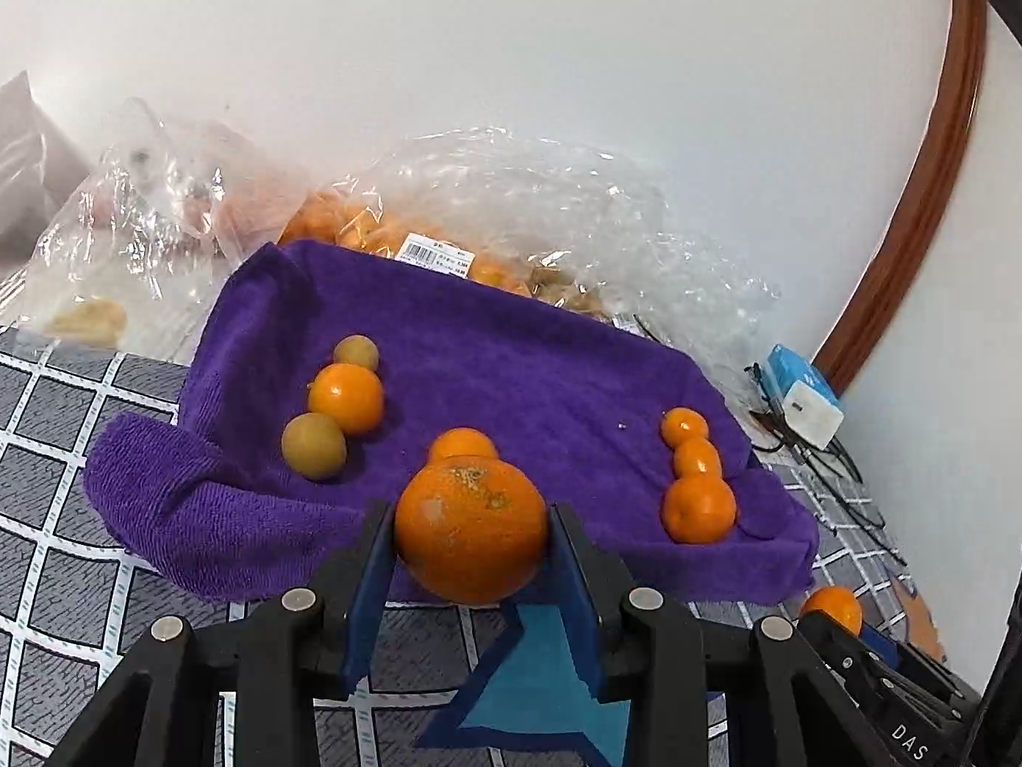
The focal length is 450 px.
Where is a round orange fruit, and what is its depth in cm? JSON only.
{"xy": [470, 531], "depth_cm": 10.2}
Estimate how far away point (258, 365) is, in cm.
18.4
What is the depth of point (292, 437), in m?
0.165
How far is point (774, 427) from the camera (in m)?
0.429
